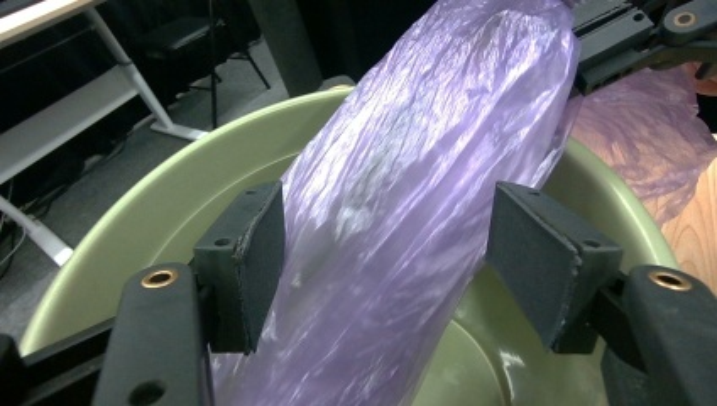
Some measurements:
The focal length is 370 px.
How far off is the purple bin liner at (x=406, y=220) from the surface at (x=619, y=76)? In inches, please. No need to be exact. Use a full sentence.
The Euclidean distance from the surface at (x=619, y=76) to the purple bin liner at (x=406, y=220) measures 4 in.
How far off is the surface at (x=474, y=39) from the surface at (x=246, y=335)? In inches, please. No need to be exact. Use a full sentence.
The Euclidean distance from the surface at (x=246, y=335) to the surface at (x=474, y=39) measures 5 in.
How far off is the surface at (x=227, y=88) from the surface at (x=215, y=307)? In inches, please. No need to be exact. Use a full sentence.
The Euclidean distance from the surface at (x=215, y=307) to the surface at (x=227, y=88) measures 90 in.
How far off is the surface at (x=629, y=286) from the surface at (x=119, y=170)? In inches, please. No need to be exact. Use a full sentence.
The Euclidean distance from the surface at (x=119, y=170) to the surface at (x=629, y=286) measures 82 in.
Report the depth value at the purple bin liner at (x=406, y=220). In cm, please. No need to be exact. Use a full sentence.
The depth of the purple bin liner at (x=406, y=220) is 12 cm.
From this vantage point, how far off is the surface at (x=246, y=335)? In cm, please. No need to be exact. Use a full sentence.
The camera sees the surface at (x=246, y=335) at a depth of 8 cm.
